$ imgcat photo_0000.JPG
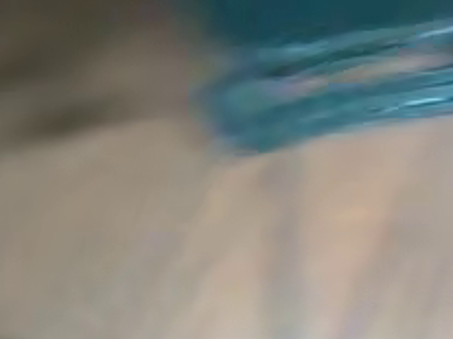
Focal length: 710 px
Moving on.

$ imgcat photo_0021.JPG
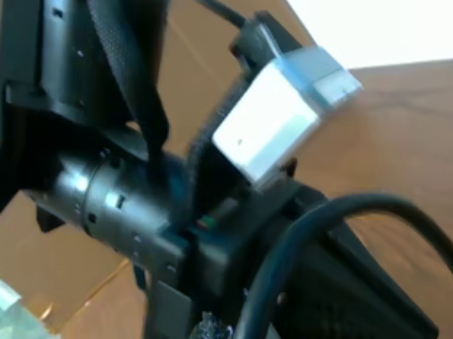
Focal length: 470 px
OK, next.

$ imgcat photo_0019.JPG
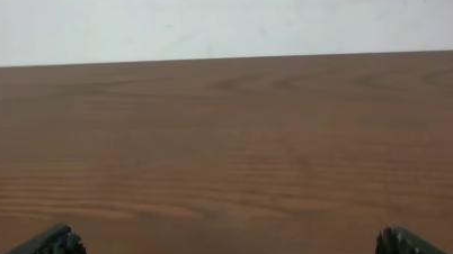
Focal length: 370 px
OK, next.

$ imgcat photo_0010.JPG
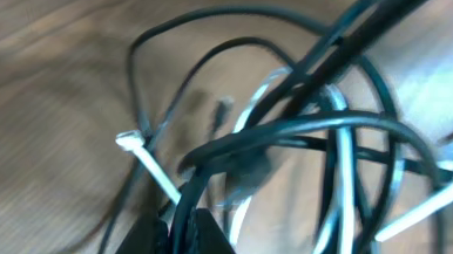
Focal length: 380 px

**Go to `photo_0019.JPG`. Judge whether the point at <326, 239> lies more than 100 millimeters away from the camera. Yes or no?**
yes

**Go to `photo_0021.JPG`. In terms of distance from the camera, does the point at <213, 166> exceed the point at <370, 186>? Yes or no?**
no

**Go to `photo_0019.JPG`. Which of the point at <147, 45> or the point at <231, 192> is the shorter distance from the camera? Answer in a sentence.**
Between the point at <147, 45> and the point at <231, 192>, the lens is nearest to the point at <231, 192>.

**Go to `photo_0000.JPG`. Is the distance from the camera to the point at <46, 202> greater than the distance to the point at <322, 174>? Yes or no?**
no

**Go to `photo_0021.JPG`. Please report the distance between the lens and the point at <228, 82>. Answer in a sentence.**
The estimated depth of the point at <228, 82> from the camera is 983 millimeters.

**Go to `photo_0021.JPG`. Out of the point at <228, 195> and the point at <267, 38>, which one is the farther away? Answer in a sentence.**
When the point at <228, 195> and the point at <267, 38> are compared by camera distance, the farther is the point at <228, 195>.

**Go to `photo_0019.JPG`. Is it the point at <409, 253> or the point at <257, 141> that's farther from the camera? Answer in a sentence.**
Of the point at <409, 253> and the point at <257, 141>, the one with the larger depth is the point at <257, 141>.

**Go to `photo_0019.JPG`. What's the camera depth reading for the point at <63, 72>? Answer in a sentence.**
Measured from the camera, the point at <63, 72> is 602 millimeters away.

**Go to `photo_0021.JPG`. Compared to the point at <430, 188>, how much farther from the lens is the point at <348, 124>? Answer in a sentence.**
Measured from the camera, the point at <348, 124> sits behind the point at <430, 188> by 261 millimeters.

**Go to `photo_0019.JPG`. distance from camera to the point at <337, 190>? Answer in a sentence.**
From the lens, the point at <337, 190> is about 339 millimeters away.

